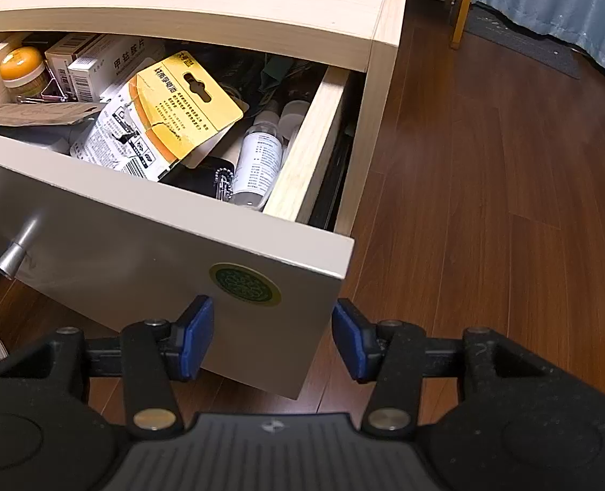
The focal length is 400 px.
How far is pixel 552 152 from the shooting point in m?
0.932

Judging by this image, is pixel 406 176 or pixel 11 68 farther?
pixel 406 176

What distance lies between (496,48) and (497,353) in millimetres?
1549

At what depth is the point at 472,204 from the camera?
31.72 inches

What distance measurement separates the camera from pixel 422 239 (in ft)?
2.456

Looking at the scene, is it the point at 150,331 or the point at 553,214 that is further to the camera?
the point at 553,214

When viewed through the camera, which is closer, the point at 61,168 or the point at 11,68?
the point at 61,168

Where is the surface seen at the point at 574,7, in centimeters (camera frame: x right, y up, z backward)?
(116.1, 94.6, -116.2)

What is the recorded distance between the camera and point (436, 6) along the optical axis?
1.406 meters

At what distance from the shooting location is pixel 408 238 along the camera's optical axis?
2.455 ft

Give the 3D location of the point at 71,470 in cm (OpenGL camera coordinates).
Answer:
(-3.2, -3.3, -4.4)

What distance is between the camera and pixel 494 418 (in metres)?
0.055

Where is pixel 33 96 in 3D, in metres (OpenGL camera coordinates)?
(-0.214, 0.115, -0.251)

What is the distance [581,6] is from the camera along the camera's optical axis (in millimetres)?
1142

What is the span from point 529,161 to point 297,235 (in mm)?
1006

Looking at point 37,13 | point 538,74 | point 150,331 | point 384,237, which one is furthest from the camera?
point 538,74

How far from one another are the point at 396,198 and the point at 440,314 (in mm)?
260

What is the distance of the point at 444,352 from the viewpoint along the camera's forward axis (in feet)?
0.284

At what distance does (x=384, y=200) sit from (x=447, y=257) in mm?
170

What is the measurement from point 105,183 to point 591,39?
6.322ft

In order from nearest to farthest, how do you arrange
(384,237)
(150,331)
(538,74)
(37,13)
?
1. (150,331)
2. (37,13)
3. (384,237)
4. (538,74)

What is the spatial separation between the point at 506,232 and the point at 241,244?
79.9 cm

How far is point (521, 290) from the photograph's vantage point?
0.695m
